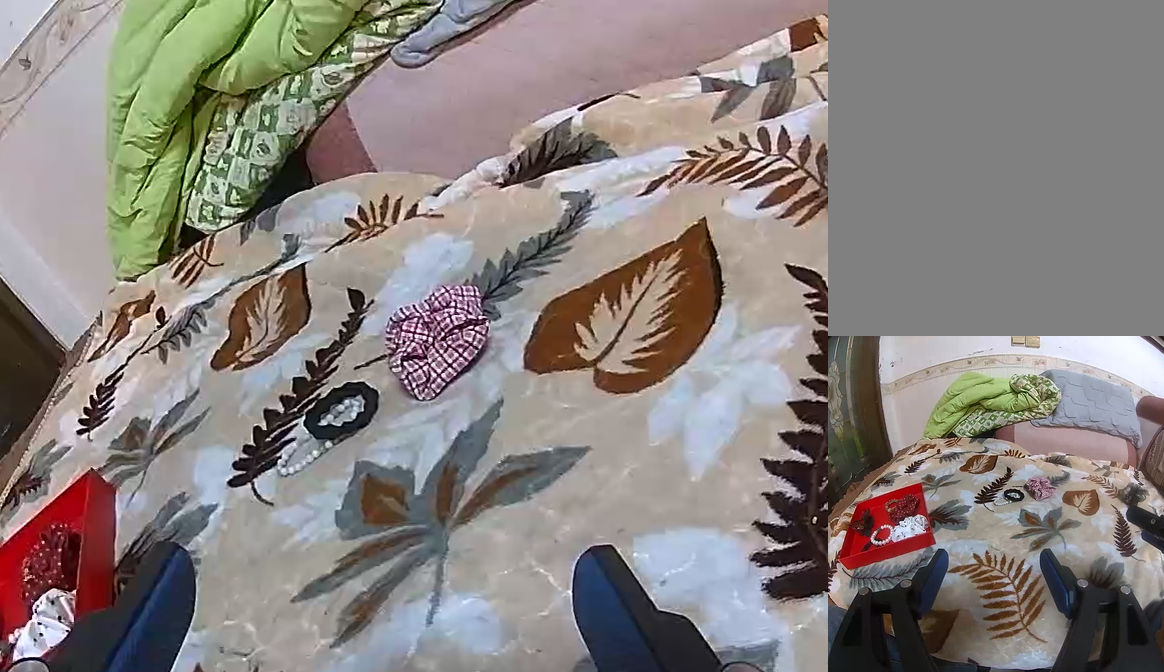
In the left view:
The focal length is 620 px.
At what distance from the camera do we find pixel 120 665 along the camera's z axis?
7.2 centimetres

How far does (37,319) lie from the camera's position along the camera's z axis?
121.9 centimetres

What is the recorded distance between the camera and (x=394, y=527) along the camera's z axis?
32.9 cm

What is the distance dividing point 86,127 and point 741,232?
3.683 feet

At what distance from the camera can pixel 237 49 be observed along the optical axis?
2.344ft

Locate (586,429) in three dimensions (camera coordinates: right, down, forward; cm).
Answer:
(9.1, 4.8, 31.2)

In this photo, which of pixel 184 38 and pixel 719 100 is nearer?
pixel 719 100

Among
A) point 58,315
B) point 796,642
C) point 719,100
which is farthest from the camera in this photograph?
point 58,315

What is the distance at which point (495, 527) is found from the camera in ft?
0.904

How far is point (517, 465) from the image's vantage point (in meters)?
0.308

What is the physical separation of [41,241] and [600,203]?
1242 mm

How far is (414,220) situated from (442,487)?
0.307m

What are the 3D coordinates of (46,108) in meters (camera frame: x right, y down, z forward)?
(-0.716, -0.469, 1.002)

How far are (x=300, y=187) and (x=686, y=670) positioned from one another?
79.0 cm

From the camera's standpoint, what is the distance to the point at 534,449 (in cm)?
31.3

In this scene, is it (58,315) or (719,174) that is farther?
(58,315)

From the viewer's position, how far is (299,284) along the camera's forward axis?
0.602 meters

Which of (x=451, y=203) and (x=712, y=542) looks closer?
(x=712, y=542)

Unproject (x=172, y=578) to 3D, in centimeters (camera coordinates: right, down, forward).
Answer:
(-4.2, 4.2, 9.5)

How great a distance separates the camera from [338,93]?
2.248ft

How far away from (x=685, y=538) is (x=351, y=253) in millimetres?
427

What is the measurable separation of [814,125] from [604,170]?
197 mm

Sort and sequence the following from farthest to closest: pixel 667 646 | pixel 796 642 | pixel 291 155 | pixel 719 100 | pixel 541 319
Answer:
pixel 291 155 → pixel 719 100 → pixel 541 319 → pixel 796 642 → pixel 667 646
